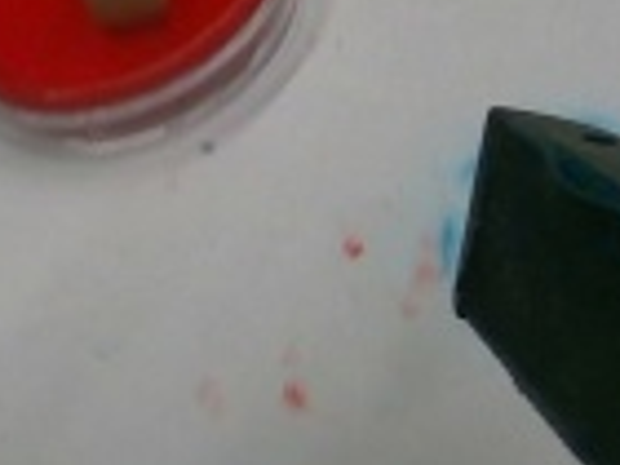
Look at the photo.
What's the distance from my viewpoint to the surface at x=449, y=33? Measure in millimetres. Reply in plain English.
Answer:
The surface at x=449, y=33 lies at roughly 198 millimetres from the camera.
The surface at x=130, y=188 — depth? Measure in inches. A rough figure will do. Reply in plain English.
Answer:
From the lens, the surface at x=130, y=188 is about 8 inches away.
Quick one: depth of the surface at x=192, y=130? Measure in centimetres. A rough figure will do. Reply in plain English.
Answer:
From the viewpoint of this photo, the surface at x=192, y=130 is 20 centimetres away.
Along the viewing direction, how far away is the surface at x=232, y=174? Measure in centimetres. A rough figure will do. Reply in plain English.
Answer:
Relative to the camera, the surface at x=232, y=174 sits at a depth of 19 centimetres.
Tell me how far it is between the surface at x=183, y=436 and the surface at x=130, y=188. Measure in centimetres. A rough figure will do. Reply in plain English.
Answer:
The real-world distance between the surface at x=183, y=436 and the surface at x=130, y=188 is approximately 5 centimetres.
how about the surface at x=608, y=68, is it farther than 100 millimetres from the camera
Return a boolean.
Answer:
True
